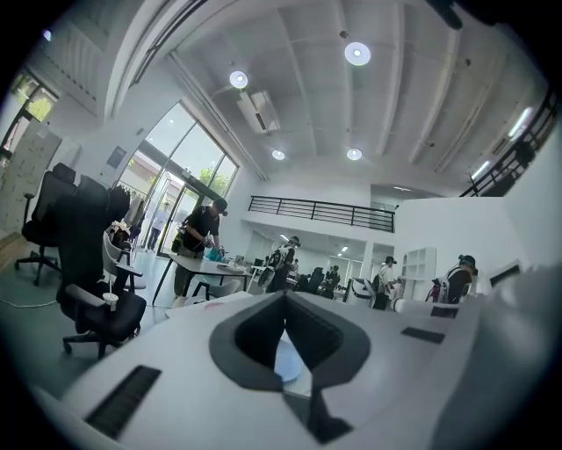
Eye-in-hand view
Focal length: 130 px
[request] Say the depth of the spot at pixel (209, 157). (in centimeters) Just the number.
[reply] 418.1
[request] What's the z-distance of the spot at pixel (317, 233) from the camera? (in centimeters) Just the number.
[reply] 471.3
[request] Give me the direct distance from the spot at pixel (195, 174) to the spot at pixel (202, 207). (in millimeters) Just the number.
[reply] 2895
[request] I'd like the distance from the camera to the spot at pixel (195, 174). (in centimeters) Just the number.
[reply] 382.2
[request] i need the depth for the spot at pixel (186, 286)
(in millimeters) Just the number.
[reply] 1125
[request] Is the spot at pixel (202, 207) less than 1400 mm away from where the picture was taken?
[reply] no
